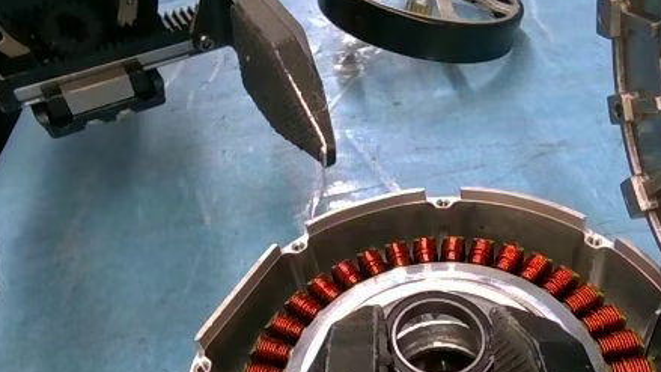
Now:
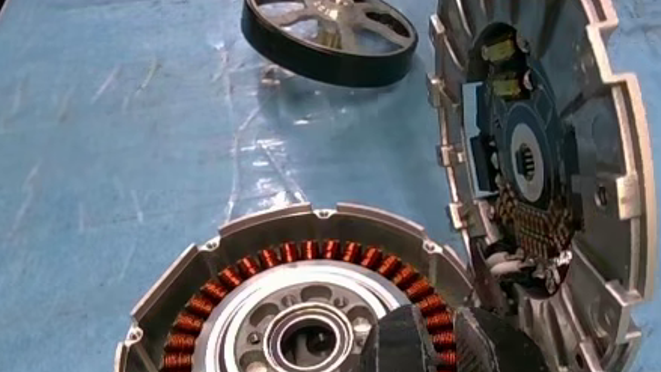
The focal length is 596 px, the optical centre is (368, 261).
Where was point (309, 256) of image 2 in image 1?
[425, 259]
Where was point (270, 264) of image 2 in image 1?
[374, 270]
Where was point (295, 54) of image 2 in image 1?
[384, 26]
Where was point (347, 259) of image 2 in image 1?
[477, 261]
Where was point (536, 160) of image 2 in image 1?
out of view
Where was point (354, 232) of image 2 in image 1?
[483, 226]
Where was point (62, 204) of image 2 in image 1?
[120, 209]
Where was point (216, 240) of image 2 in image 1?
[303, 239]
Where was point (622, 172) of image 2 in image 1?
out of view
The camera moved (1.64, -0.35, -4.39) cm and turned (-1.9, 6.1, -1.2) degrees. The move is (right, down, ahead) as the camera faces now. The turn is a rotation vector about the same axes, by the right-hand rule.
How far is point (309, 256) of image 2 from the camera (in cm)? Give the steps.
In image 1: (425, 259)
Lens distortion: small
With the camera's turn undone = (425, 259) rotated by (1.9, -6.1, 1.2) degrees = (362, 240)
Parallax in x = 362 - 309 = 53 px
Pixels from centre = 362 - 368 = -6 px
Depth = (focal length * move right - pixels from centre * move ahead) / parallax = (596 * 1.64 - (-6) * (-4.39)) / 53 = (977.44 - 26.34) / 53 = 951.1 / 53 = 17.9 cm
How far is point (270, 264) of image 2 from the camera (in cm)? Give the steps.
In image 1: (374, 270)
Lens distortion: small
With the camera's turn undone = (374, 270) rotated by (1.9, -6.1, 1.2) degrees = (310, 250)
Parallax in x = 310 - 270 = 40 px
Pixels from centre = 310 - 368 = -58 px
Depth = (focal length * move right - pixels from centre * move ahead) / parallax = (596 * 1.64 - (-58) * (-4.39)) / 40 = (977.44 - 254.62) / 40 = 722.82 / 40 = 18.1 cm
